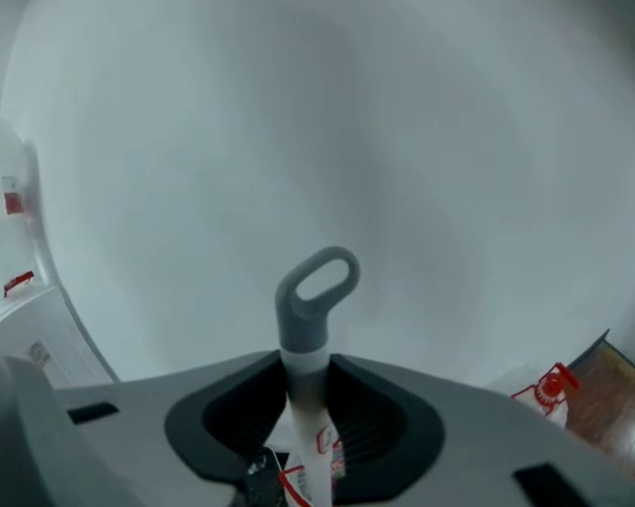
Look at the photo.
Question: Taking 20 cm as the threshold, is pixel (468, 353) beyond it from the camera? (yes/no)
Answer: Yes

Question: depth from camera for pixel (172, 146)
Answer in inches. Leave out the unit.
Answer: 9.0

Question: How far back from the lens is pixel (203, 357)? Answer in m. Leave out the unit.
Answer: 0.355

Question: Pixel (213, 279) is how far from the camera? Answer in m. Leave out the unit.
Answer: 0.297

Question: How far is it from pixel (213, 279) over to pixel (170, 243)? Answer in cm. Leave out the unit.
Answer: 9.3

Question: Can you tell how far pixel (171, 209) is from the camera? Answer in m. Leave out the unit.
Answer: 0.259

